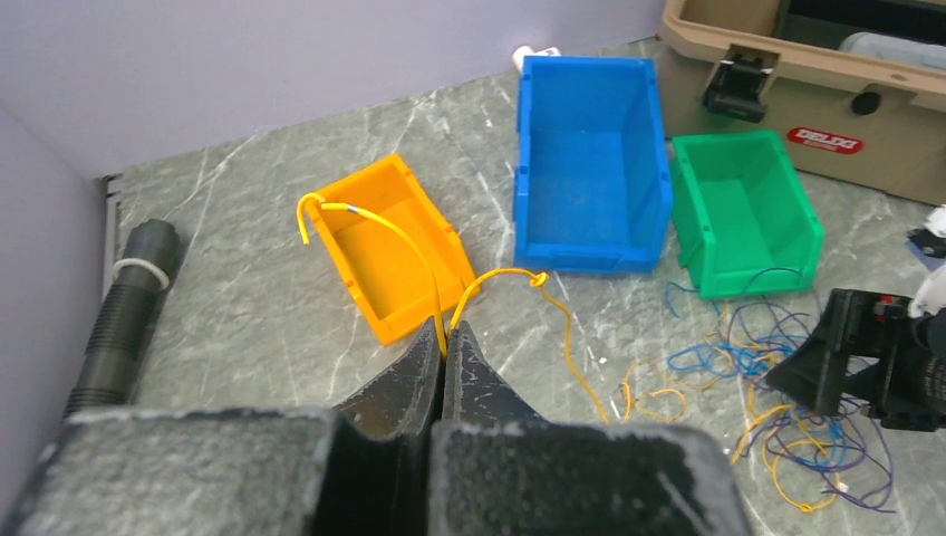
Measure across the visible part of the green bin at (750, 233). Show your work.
Actual span ≈ 18.5 cm
Edge pixels: (740, 133), (754, 294)
Span in the image = √((754 - 740)² + (294 - 133)²) = 162 px
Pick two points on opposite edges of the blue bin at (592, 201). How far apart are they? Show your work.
Actual span ≈ 25.1 cm
Edge pixels: (590, 271), (596, 58)
Span in the image = √((596 - 590)² + (271 - 58)²) = 213 px
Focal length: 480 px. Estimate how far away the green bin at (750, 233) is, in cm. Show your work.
Depth = focal length × actual span / span in the image = 480 × 18.5 / 162 = 54.8 cm
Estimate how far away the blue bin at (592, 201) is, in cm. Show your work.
Depth = focal length × actual span / span in the image = 480 × 25.1 / 213 = 56.6 cm
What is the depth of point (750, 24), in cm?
65.8
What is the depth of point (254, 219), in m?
0.610
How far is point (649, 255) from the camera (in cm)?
49.8
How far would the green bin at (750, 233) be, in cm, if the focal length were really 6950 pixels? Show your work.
Depth = focal length × actual span / span in the image = 6950 × 18.5 / 162 = 793.7 cm
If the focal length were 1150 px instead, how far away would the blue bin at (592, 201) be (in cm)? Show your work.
Depth = focal length × actual span / span in the image = 1150 × 25.1 / 213 = 135.5 cm
